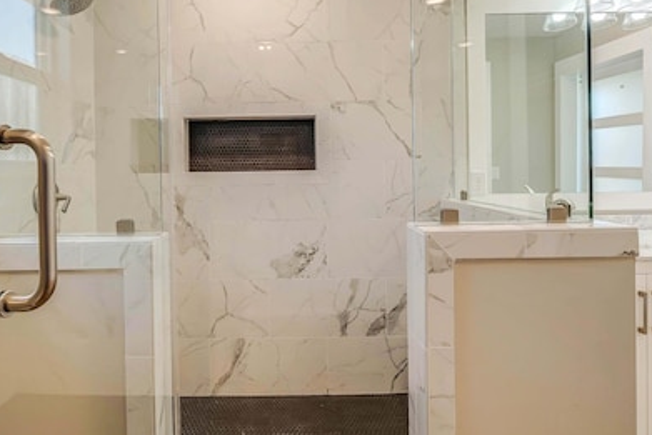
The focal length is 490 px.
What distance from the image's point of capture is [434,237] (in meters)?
1.38

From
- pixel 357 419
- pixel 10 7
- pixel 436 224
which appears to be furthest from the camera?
pixel 357 419

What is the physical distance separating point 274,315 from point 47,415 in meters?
1.45

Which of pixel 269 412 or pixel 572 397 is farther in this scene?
pixel 269 412

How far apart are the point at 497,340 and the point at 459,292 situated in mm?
179

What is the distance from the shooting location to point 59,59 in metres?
1.27

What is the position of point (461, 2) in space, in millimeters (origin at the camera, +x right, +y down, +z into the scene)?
(472, -762, 1695)

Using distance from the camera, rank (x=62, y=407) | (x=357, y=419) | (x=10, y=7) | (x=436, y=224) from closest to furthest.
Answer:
(x=10, y=7)
(x=62, y=407)
(x=436, y=224)
(x=357, y=419)

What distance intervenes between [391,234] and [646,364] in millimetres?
1157

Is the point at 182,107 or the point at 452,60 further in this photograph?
the point at 182,107

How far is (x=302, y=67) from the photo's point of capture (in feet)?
8.17

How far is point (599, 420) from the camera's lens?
1.51 meters

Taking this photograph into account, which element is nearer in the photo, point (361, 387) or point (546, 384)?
point (546, 384)

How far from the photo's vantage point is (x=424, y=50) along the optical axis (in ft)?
5.39

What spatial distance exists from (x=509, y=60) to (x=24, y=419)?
1817 millimetres

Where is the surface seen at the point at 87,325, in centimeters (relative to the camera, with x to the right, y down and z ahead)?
(-68, 30, 137)

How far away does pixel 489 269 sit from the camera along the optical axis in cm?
143

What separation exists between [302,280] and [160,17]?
1480mm

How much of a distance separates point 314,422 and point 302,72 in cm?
171

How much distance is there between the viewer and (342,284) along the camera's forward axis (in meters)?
2.63

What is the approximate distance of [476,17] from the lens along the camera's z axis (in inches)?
67.2

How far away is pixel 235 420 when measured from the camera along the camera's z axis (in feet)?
7.84

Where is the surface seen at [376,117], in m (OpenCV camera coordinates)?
(0.25, -0.53, 2.55)
